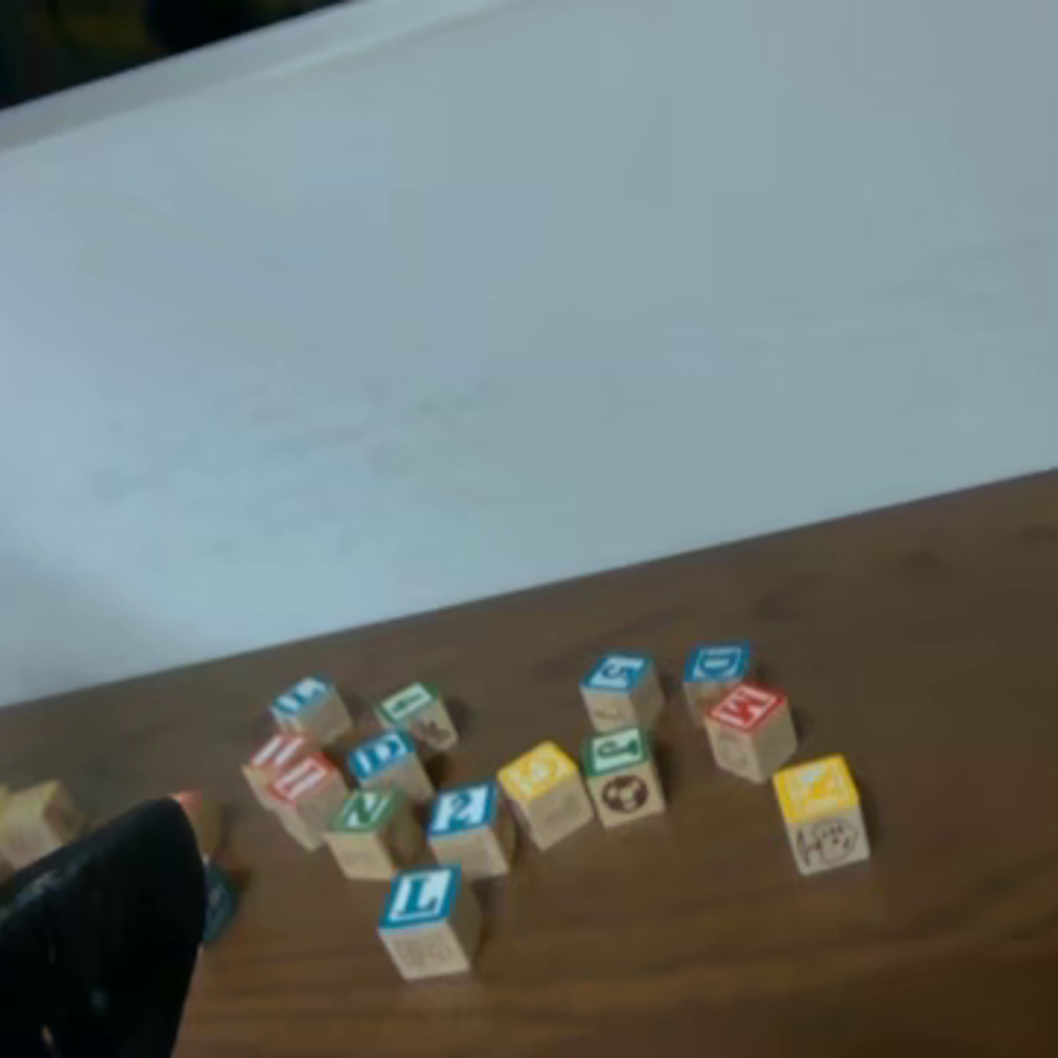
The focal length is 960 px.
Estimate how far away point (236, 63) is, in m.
0.55
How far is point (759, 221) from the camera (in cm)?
56.8
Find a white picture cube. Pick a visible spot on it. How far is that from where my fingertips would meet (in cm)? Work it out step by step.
Where the fingertips would meet: pixel (661, 874), depth: about 9.5 cm
White picture cube: pixel (474, 824), depth: about 42.1 cm
Forward = object depth - fingertip depth = 42.1 - 9.5 = 32.6 cm
Right of the fingertips: about -8.3 cm
Down from the fingertips: about 9.8 cm
Straight-line distance = sqrt(forward^2 + right^2 + down^2) = sqrt(32.6^2 + (-8.3)^2 + 9.8^2) = 35.0 cm
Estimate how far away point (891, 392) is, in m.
0.61
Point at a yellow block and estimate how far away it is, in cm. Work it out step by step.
Pixel: (539, 768)
Opposite edges: (502, 786), (569, 757)
Size in pixels = sqrt((569 - 502)^2 + (786 - 757)^2) = 73 px
Real size: about 3.4 cm
Depth = focal length * real size / size in pixels = 960 * 3.4 / 73 = 44.7 cm
